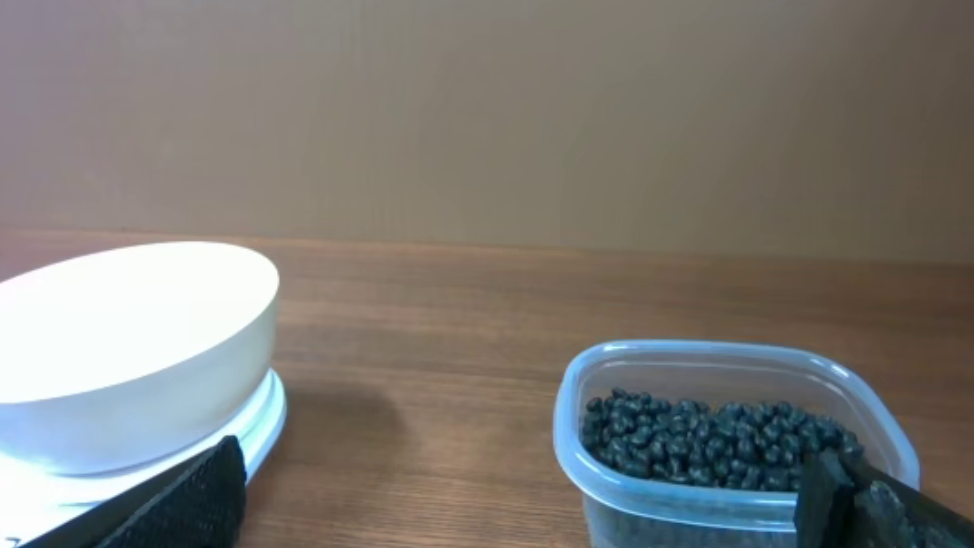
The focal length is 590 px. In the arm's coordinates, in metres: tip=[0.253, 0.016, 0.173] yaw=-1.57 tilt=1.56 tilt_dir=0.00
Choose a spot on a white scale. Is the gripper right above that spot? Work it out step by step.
White scale: pixel (19, 499)
Where the gripper would land: below the image
Offset right in the image ≈ -0.258 m
Offset up in the image ≈ 0.143 m
Image right, in the arm's axes = (cos(yaw), sin(yaw)) = (cos(-1.57), sin(-1.57)) = (0.001, -1.000)
Image up, in the arm's axes = (-sin(yaw), cos(yaw)) = (1.000, 0.001)
Move = offset right × image right + offset up × image up = -0.258 × (0.001, -1.000) + 0.143 × (1.000, 0.001) = (0.143, 0.258) m
Target = tip + move = (0.253, 0.016) + (0.143, 0.258) = (0.396, 0.274) m
Length of the move = √(0.143² + 0.258²) = 0.295 m
Lined up (within 0.02 m)? 0.295 ≥ 0.02, so no
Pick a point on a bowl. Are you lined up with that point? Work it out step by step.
Bowl: pixel (115, 343)
Where the gripper would land: below the image
Offset right in the image ≈ -0.268 m
Offset up in the image ≈ 0.244 m
Image right, in the arm's axes = (cos(yaw), sin(yaw)) = (cos(-1.57), sin(-1.57)) = (0.001, -1.000)
Image up, in the arm's axes = (-sin(yaw), cos(yaw)) = (1.000, 0.001)
Move = offset right × image right + offset up × image up = -0.268 × (0.001, -1.000) + 0.244 × (1.000, 0.001) = (0.244, 0.268) m
Target = tip + move = (0.253, 0.016) + (0.244, 0.268) = (0.497, 0.284) m
Length of the move = √(0.244² + 0.268²) = 0.362 m
Lined up (within 0.02 m)? 0.362 ≥ 0.02, so no
